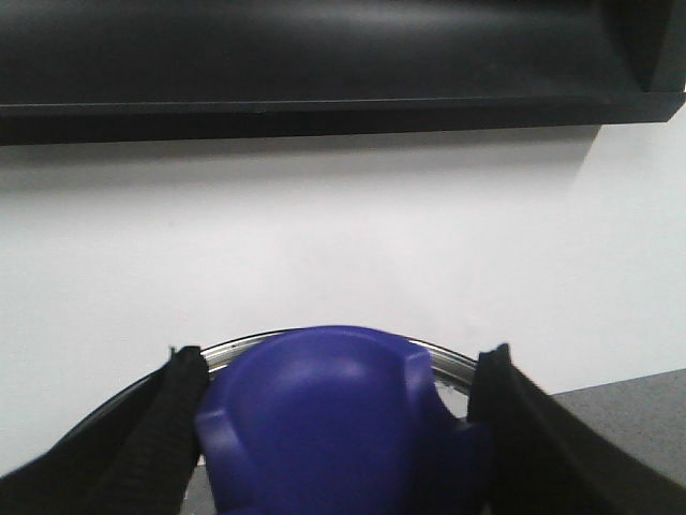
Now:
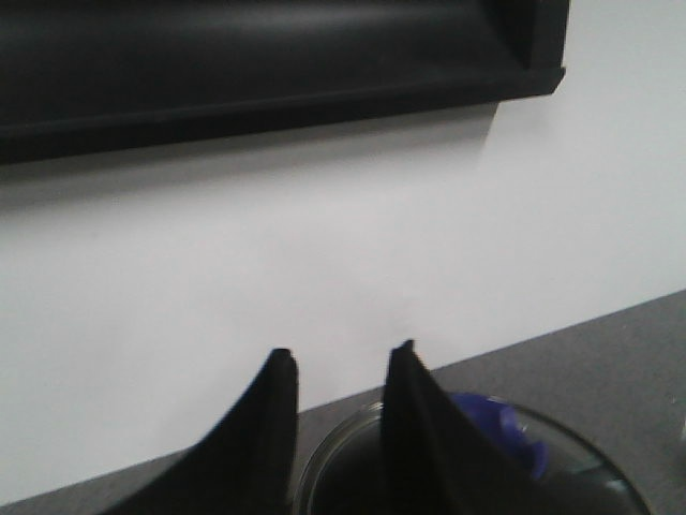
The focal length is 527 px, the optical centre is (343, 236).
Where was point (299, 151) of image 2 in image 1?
[387, 156]
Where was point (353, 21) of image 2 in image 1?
[465, 25]
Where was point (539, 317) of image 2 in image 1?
[614, 359]
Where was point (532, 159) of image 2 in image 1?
[629, 189]
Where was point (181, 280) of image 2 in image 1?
[252, 275]
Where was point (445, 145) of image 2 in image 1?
[539, 165]
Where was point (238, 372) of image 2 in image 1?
hidden
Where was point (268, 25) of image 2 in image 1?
[379, 20]
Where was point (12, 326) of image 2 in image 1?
[83, 302]
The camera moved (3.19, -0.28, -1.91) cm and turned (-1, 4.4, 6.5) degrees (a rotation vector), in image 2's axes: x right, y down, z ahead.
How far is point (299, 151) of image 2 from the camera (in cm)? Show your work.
Match in image 1: (387, 156)
Lens distortion: small
Corrected for the turn = (387, 156) rotated by (1, -4.4, -6.5) degrees = (337, 145)
Parallax in x = 337 − 299 = 38 px
Pixels from centre = 337 − 343 = -6 px
Depth = (focal length × move right − pixels from centre × move ahead) / parallax = (527 × 3.19 − (-6) × (-1.91)) / 38 = (1681.13 − 11.46) / 38 = 1669.67 / 38 = 43.9 cm
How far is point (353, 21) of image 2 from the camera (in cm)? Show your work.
Match in image 1: (465, 25)
Lens distortion: small
Corrected for the turn = (465, 25) rotated by (1, -4.4, -6.5) degrees = (399, 7)
Parallax in x = 399 − 353 = 46 px
Pixels from centre = 399 − 343 = 56 px
Depth = (focal length × move right − pixels from centre × move ahead) / parallax = (527 × 3.19 − 56 × (-1.91)) / 46 = (1681.13 − (-106.96)) / 46 = 1788.09 / 46 = 38.9 cm
